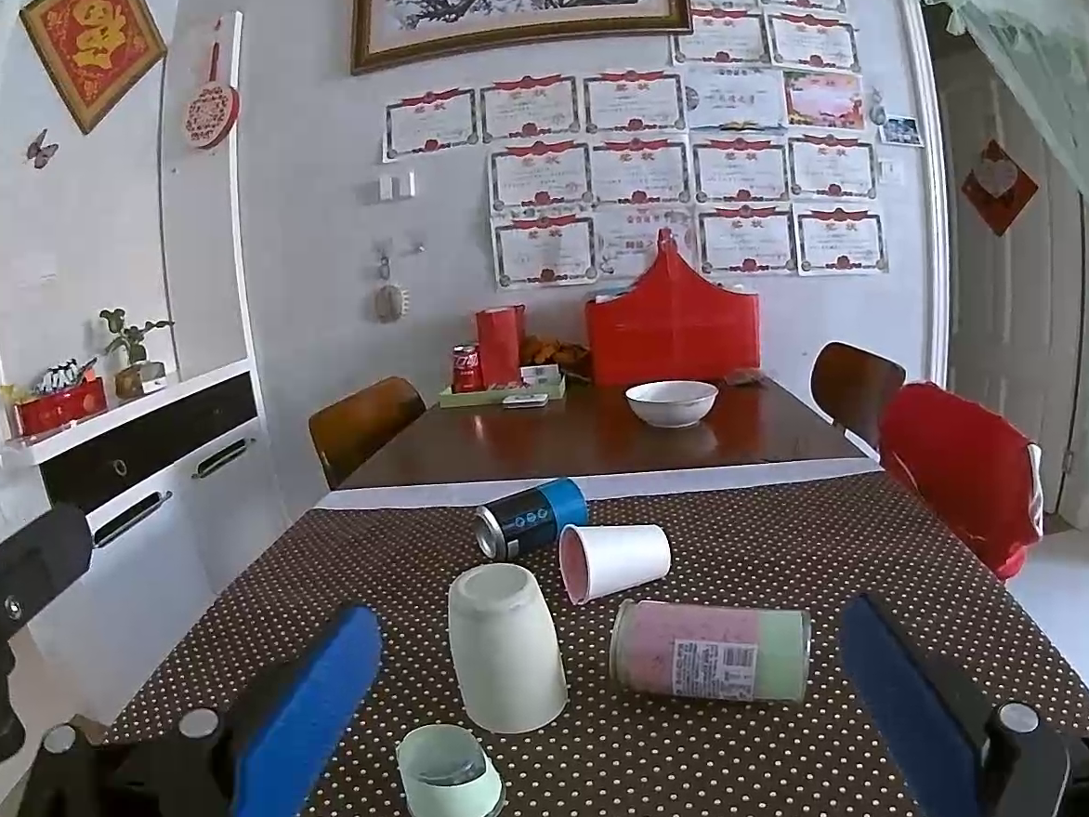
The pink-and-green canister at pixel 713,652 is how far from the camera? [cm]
Approx. 36 cm
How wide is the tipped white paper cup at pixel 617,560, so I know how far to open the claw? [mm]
Approx. 63 mm
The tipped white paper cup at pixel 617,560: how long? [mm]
Approx. 107 mm
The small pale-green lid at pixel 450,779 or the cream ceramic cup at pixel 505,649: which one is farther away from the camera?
The cream ceramic cup
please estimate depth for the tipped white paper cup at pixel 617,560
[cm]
Approx. 51 cm
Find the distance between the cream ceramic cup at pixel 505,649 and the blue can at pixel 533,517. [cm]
Approx. 26 cm
